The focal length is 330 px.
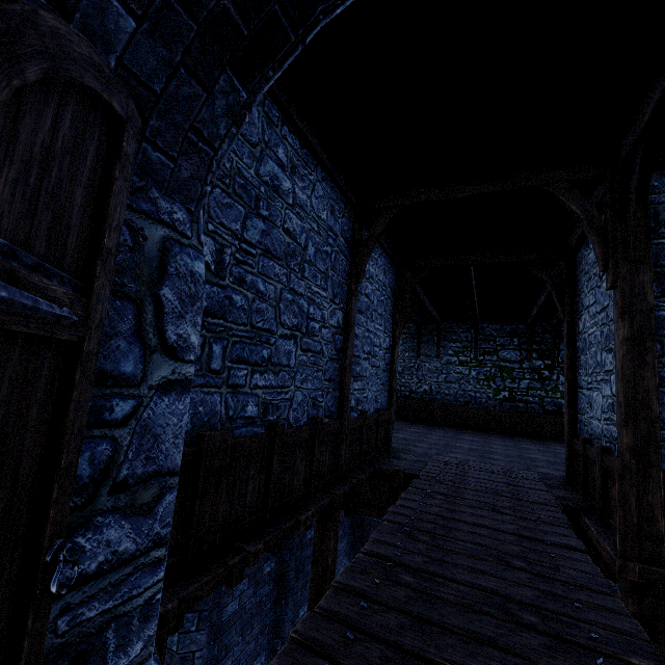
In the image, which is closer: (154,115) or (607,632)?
(154,115)

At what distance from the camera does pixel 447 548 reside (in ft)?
10.4

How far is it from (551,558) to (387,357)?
5.41m

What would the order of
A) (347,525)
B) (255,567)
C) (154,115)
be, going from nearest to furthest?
(154,115)
(255,567)
(347,525)

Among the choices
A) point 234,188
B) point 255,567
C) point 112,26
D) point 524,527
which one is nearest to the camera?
point 112,26

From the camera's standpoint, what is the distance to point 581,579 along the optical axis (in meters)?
2.83

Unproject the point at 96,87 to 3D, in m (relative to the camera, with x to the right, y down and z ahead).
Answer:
(-0.69, -0.71, 0.97)

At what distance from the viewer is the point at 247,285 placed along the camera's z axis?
3.48 metres

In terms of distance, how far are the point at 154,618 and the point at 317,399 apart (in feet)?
11.4

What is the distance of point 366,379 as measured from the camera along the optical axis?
22.7ft

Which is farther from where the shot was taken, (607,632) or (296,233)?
(296,233)

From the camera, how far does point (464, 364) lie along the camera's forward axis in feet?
52.4

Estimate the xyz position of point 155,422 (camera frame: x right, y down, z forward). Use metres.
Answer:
(-0.81, 0.41, 1.53)

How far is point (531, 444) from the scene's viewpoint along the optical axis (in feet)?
39.7

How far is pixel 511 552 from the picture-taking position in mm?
3205

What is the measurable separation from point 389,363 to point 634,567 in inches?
215

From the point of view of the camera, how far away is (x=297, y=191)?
4.33m

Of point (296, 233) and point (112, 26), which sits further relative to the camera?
point (296, 233)

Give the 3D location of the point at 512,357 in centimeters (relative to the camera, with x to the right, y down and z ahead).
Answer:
(823, 116, 1517)

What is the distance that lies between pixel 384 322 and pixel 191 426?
19.2 ft

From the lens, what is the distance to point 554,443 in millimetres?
12922

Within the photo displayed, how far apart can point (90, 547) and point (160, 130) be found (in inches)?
68.4

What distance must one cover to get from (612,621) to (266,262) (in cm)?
415
